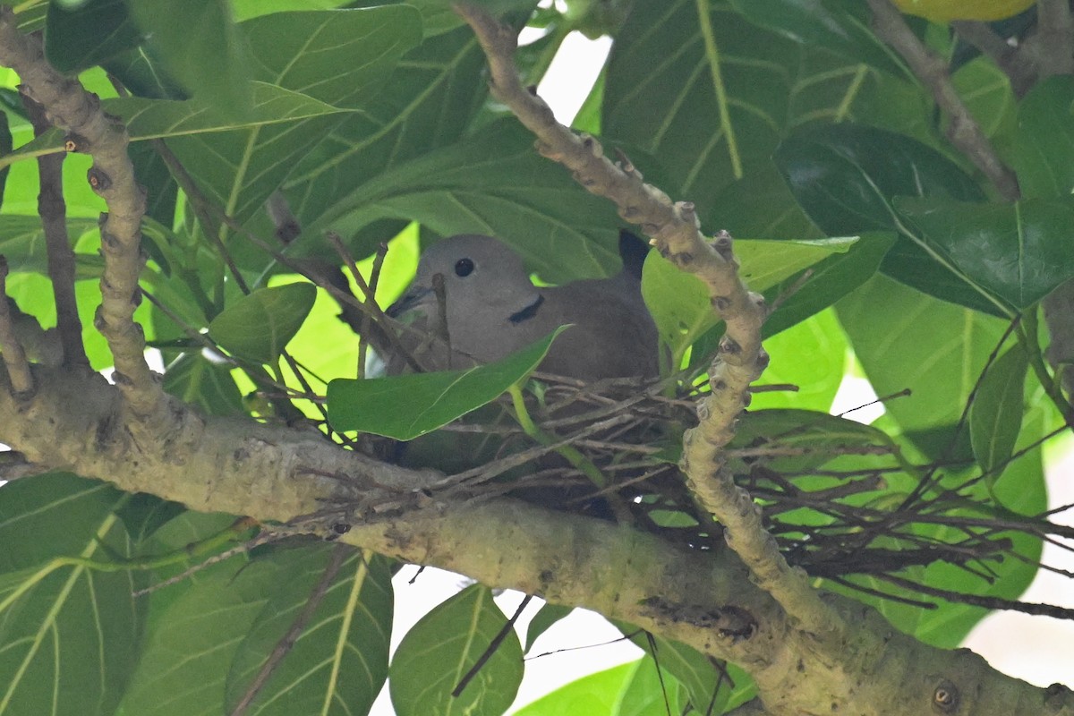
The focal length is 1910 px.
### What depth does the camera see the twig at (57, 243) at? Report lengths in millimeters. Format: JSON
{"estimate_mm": 649}

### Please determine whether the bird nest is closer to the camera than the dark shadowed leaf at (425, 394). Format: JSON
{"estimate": false}

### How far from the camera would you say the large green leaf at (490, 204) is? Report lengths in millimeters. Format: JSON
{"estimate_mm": 806}

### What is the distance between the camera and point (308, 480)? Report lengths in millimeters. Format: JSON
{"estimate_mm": 672}

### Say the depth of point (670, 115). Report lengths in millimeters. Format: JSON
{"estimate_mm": 852}

